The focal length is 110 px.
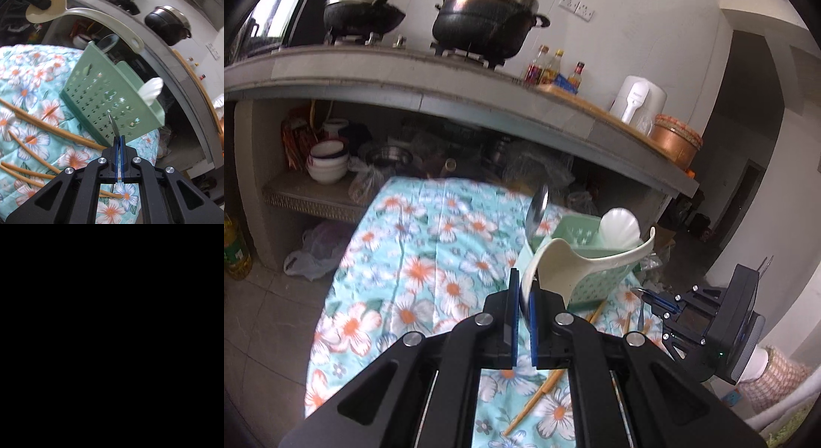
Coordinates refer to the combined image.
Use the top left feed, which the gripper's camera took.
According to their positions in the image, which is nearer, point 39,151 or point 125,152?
point 125,152

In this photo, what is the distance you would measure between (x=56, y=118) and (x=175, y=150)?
2.459ft

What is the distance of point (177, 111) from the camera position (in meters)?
0.869

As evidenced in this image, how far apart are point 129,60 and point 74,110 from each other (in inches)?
32.19

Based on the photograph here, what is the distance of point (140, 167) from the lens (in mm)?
66

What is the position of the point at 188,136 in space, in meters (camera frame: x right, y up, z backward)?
(0.563, -0.181, -0.625)

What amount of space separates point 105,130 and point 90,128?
3.9 centimetres

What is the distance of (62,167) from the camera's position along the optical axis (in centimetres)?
16.5

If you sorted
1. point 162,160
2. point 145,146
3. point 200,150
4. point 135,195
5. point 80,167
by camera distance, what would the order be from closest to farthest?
point 80,167 < point 135,195 < point 145,146 < point 200,150 < point 162,160

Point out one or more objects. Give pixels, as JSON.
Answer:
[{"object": "green utensil holder", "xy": [102, 97]}, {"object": "ladle", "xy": [78, 13]}, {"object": "metal spoon", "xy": [114, 124]}]

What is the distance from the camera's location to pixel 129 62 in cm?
87.7

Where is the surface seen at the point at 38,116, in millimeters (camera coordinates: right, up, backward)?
(-153, -9, -182)

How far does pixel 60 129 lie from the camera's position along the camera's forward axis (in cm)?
19.7

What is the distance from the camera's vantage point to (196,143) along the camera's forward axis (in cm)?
48.6

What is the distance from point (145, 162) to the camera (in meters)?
0.071

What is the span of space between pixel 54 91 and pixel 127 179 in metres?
0.258

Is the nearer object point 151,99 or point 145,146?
point 151,99

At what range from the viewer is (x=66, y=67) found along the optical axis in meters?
0.304
